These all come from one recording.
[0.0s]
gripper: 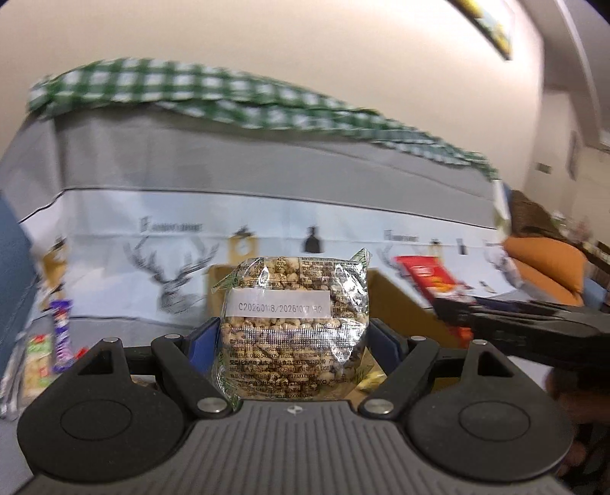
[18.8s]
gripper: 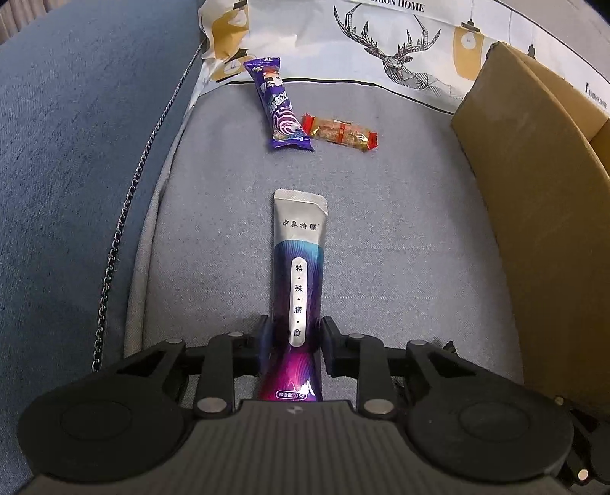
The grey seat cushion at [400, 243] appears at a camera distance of 20.3 cm.
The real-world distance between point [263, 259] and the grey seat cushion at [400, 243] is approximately 10.2 cm.
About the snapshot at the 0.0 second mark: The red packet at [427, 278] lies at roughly 23.6 cm from the camera.
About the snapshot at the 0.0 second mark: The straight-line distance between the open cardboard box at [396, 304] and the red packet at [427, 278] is 20.0 cm.
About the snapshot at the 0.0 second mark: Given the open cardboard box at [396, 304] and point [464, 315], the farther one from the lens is the open cardboard box at [396, 304].
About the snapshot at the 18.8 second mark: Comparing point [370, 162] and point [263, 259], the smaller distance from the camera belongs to point [263, 259].
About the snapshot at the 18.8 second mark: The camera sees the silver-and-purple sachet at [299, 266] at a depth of 16.8 cm.
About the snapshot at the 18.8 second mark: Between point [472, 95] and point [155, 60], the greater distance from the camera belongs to point [472, 95].
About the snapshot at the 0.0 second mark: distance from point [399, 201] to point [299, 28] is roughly 60.2 cm
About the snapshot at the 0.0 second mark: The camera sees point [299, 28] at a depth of 63.0 cm.
